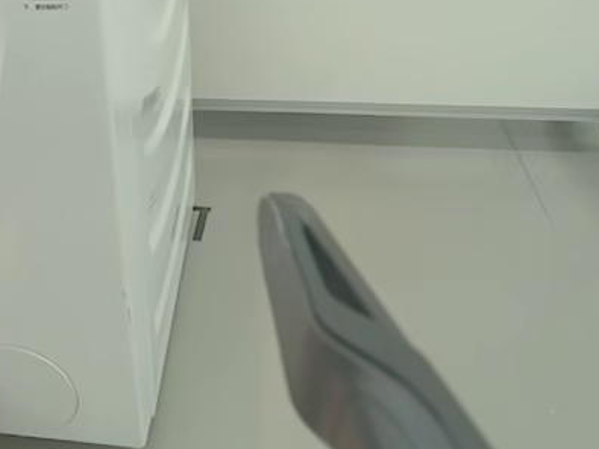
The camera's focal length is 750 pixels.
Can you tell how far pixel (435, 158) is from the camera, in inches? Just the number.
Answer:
45.3
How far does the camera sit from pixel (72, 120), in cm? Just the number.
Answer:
45.1
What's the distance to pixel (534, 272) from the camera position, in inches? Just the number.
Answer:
36.6
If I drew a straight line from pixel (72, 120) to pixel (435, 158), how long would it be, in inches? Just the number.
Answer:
30.5
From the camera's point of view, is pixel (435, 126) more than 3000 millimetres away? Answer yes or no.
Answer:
no
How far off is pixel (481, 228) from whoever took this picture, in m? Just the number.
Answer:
0.999
